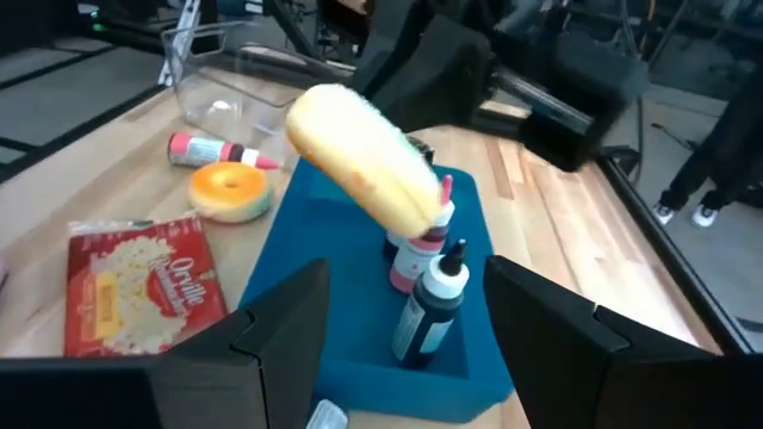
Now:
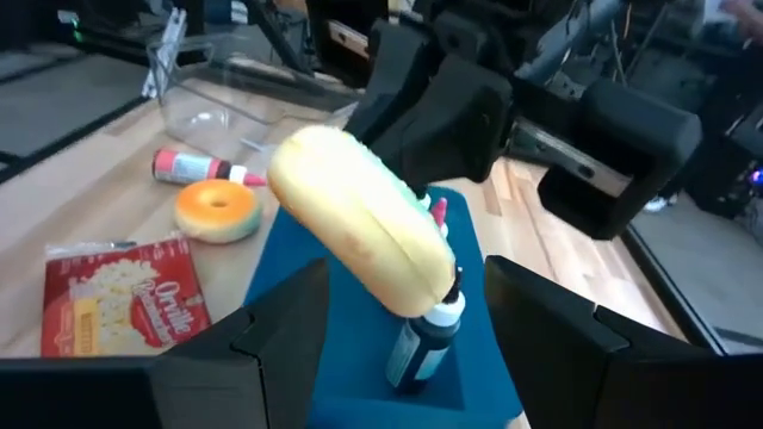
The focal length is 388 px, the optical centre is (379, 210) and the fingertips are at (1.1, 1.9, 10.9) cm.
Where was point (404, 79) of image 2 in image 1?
[398, 36]
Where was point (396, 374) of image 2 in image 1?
[401, 346]
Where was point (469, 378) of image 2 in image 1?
[472, 350]
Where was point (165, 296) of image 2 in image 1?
[179, 270]
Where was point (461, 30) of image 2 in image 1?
out of view
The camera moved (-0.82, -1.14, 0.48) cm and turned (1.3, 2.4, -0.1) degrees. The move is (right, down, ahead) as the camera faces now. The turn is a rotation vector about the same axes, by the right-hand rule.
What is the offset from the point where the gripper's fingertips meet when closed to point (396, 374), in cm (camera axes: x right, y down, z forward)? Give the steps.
In image 1: (401, 346)
Lens distortion: small
Corrected for the turn = (401, 346) rotated by (-1.3, -2.4, 0.1) degrees = (385, 356)
Disparity in y = 356 - 374 = -18 px
Pixels from centre = 356 - 210 = 146 px
Depth = (focal length * move down - pixels from centre * move ahead) / disparity = (388 * (-1.14) - 146 * 0.48) / (-18) = (-442.32 - 70.08) / (-18) = -512.4 / (-18) = 28.5 cm
Right of the camera = (x - centre x) * depth / focal length = (396 - 379) * 28.5 / 388 = 1.2 cm
Down from the camera = (y - centre y) * depth / focal length = (374 - 210) * 28.5 / 388 = 12.0 cm
Offset = (right, down, depth) - fingertips = (1.2, 12.0, 28.5) - (1.1, 1.9, 10.9) = (0.1, 10.1, 17.6) cm
Between the fingers? no
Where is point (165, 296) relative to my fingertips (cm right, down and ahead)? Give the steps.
In image 1: (179, 270)
Lens distortion: small
Corrected for the turn = (179, 270) rotated by (-1.3, -2.4, 0.1) degrees = (157, 280)
Disparity in y = 280 - 296 = -16 px
Pixels from centre = 280 - 210 = 70 px
Depth = (focal length * move down - pixels from centre * move ahead) / disparity = (388 * (-1.14) - 70 * 0.48) / (-16) = (-442.32 - 33.6) / (-16) = -475.92 / (-16) = 29.7 cm
Right of the camera: about -16.6 cm
Down from the camera: about 6.6 cm
Offset = (right, down, depth) - fingertips = (-16.6, 6.6, 29.7) - (1.1, 1.9, 10.9) = (-17.7, 4.7, 18.8) cm
Between the fingers? no
